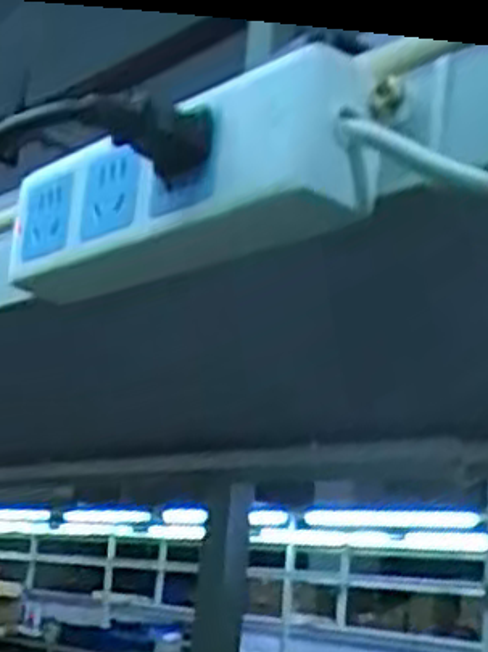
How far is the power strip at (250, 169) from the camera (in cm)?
38.0
